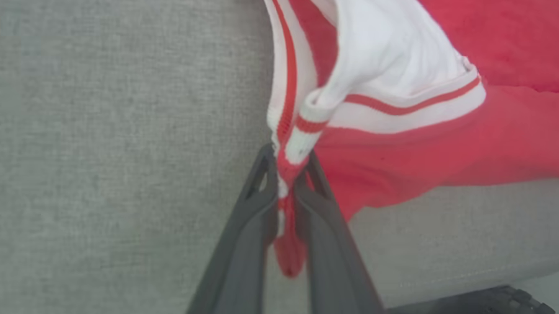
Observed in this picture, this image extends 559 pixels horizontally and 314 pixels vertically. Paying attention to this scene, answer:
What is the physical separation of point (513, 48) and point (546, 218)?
0.14 m

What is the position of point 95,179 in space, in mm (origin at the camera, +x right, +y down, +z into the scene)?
(-91, 11, 156)

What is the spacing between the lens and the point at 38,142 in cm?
15.1

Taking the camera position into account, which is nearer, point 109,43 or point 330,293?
point 330,293

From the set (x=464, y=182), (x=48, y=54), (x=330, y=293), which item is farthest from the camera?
(x=464, y=182)

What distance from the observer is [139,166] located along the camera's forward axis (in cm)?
16.0

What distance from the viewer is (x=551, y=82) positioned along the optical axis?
0.22m

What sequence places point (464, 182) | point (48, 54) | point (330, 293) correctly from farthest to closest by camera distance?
1. point (464, 182)
2. point (48, 54)
3. point (330, 293)

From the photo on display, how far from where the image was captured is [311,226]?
0.246 ft

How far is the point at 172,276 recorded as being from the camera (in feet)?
0.54

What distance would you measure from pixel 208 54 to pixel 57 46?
0.08 m

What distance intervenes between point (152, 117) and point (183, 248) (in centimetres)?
7.1

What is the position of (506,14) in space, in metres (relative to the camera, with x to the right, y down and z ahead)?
(0.176, -0.110, 0.215)

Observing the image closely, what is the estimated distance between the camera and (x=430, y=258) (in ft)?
0.66

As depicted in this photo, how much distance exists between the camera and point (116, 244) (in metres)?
0.16

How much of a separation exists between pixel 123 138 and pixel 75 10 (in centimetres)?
7.4

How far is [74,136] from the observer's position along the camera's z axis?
15.4 cm

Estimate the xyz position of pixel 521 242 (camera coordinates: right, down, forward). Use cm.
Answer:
(18.0, 6.4, 21.9)

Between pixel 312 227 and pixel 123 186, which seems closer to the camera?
pixel 312 227

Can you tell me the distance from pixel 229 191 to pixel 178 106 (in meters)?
0.05

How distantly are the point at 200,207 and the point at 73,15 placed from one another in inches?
4.82

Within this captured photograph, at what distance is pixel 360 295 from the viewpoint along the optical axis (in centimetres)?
6.1
